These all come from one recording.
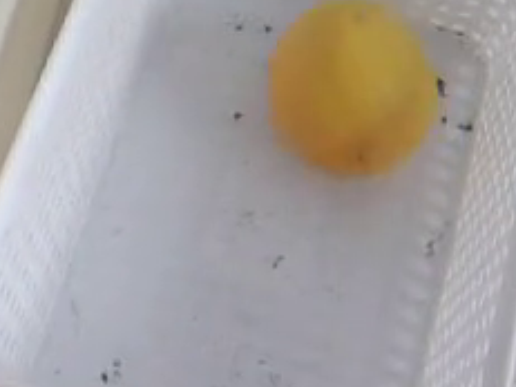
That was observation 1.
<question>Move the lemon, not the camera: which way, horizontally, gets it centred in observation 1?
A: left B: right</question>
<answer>A: left</answer>
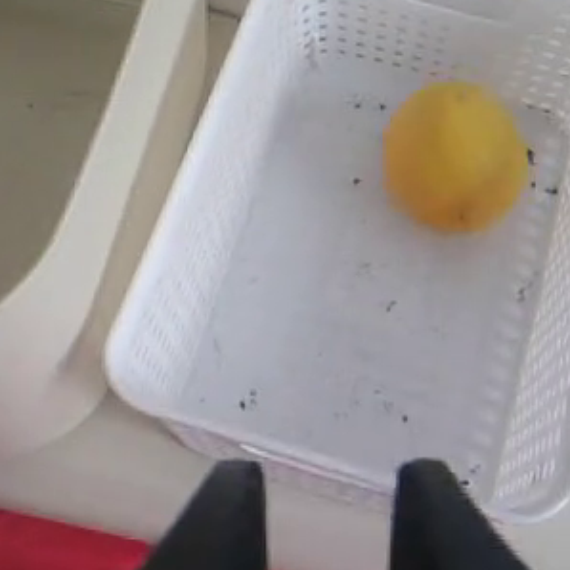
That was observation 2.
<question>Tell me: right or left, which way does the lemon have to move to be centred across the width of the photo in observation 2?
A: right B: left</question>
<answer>B: left</answer>
